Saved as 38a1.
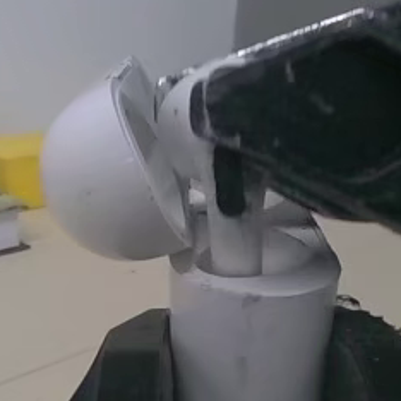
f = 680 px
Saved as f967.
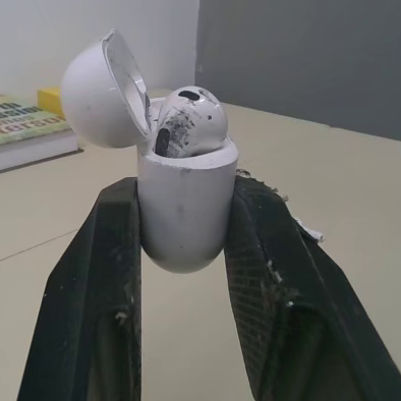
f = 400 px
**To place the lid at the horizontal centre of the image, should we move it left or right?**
right

